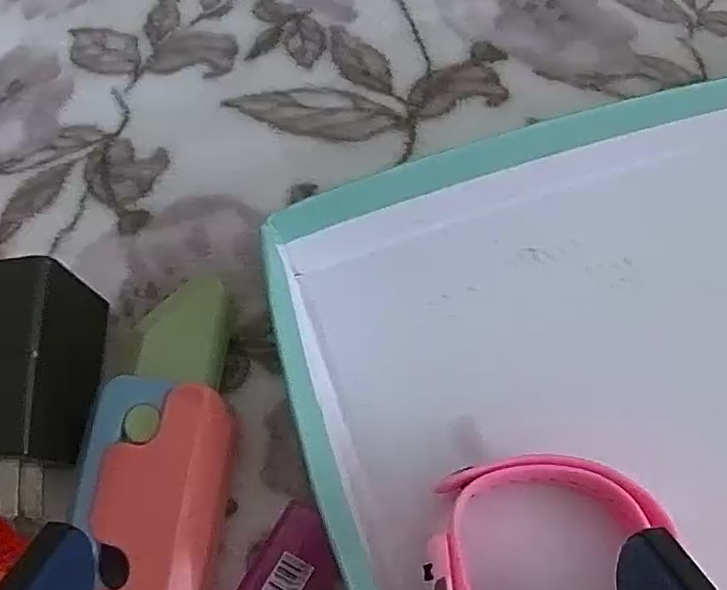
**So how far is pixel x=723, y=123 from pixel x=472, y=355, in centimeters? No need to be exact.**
12 centimeters

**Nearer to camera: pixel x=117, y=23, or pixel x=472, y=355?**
pixel x=472, y=355

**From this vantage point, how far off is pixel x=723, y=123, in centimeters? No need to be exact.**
18 centimeters

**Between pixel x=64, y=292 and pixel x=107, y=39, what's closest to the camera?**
pixel x=64, y=292

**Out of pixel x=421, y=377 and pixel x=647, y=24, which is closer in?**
pixel x=421, y=377

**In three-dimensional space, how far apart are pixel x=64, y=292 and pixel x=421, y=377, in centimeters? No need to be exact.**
10 centimeters

